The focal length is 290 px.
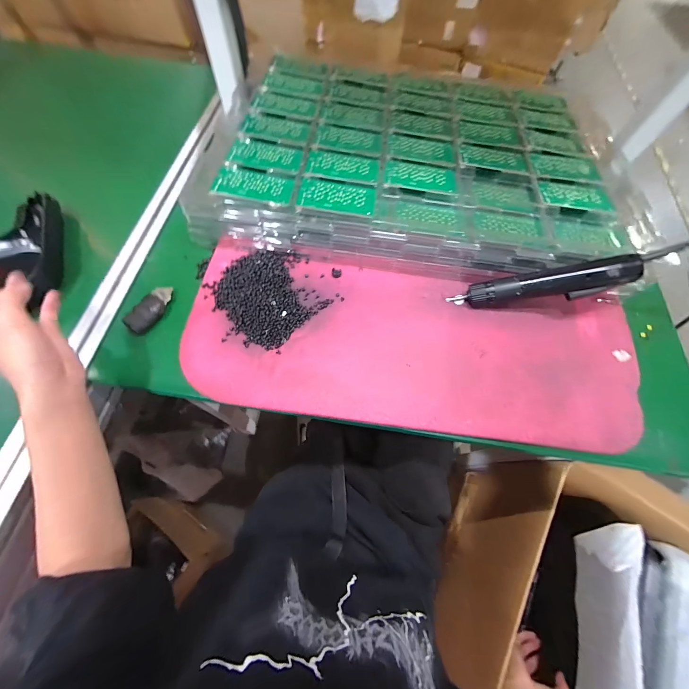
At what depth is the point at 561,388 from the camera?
0.391 meters

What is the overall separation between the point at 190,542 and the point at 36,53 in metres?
1.300

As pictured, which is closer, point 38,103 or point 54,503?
point 54,503

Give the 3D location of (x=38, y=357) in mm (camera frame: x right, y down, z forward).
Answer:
(-279, 11, 268)

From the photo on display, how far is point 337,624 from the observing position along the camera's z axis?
28.9 cm

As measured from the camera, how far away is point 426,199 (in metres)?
0.433

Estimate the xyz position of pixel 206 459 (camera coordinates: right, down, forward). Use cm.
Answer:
(-48.0, 39.9, 102.5)

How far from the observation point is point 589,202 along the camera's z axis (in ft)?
1.424

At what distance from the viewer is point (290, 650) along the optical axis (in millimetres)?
230

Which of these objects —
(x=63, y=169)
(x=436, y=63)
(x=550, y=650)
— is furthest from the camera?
(x=436, y=63)

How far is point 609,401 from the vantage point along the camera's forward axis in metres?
0.384

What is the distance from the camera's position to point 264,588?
28.9 cm

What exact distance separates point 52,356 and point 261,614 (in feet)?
0.999

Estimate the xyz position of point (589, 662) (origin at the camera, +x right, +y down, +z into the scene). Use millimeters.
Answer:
(428, 554, 513)

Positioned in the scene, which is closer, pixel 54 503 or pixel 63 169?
pixel 54 503

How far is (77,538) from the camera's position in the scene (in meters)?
0.291

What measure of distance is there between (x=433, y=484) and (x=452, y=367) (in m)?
0.190

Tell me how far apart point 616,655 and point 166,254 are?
0.988 m

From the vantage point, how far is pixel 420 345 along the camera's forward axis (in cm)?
40.0

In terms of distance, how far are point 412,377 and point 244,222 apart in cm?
30.6

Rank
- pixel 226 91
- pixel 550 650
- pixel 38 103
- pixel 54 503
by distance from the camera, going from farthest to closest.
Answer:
pixel 38 103 → pixel 550 650 → pixel 226 91 → pixel 54 503

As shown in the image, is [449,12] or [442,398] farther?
[449,12]

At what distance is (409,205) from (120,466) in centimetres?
89.0
